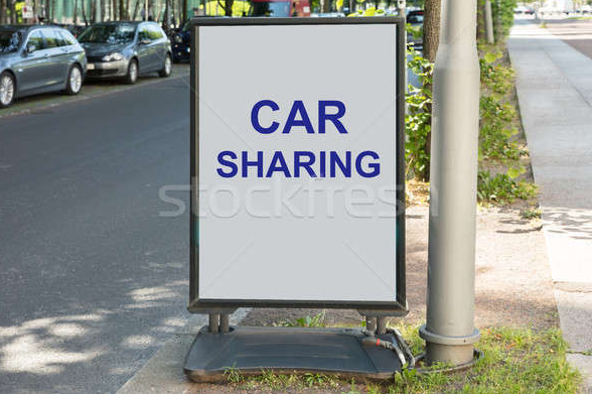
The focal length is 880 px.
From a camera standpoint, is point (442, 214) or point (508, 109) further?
point (508, 109)

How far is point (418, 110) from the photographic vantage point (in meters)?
8.85

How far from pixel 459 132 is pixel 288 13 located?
36.1m

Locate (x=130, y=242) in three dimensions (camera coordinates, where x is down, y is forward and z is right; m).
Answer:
(0.37, 7.17, -1.35)

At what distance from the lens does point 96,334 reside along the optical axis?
16.5 feet

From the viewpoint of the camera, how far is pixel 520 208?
8.27 meters

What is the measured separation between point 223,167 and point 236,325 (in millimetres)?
901

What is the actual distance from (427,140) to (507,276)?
3.00m

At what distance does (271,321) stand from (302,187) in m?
1.13

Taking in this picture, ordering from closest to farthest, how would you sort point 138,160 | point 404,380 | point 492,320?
point 404,380 < point 492,320 < point 138,160

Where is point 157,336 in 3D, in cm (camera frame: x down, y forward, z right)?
(79, 499, -78)

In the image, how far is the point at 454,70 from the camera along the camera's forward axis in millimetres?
4026

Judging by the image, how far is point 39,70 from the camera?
61.6 feet

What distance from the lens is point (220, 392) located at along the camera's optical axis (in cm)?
404

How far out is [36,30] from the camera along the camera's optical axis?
19263mm

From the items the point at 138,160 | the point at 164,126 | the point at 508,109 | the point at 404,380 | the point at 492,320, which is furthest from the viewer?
the point at 164,126

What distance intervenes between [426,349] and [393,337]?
211mm

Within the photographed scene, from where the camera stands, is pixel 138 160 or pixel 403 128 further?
pixel 138 160

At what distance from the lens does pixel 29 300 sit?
5629mm

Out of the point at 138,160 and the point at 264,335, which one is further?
the point at 138,160

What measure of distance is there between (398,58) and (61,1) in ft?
235

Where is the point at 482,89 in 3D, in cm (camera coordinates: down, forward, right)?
(-187, 1533, 325)

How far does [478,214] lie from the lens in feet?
26.4
